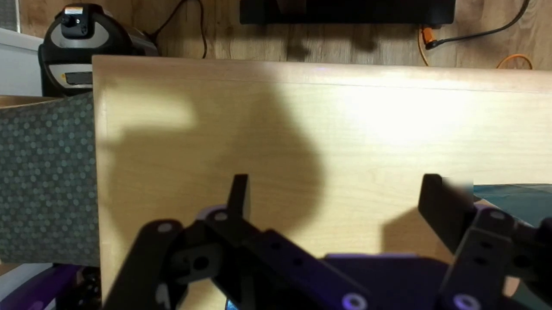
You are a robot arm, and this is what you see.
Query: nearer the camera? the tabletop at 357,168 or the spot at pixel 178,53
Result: The tabletop at 357,168 is nearer the lens.
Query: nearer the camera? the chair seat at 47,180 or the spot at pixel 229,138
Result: The spot at pixel 229,138 is nearer the lens.
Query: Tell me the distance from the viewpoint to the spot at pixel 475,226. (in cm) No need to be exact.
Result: The depth is 11 cm.
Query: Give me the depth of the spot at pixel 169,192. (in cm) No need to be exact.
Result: I'd estimate 39 cm.
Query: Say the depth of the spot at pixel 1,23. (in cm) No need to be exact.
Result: Around 109 cm.
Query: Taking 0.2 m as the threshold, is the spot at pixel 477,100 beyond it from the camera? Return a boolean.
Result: True
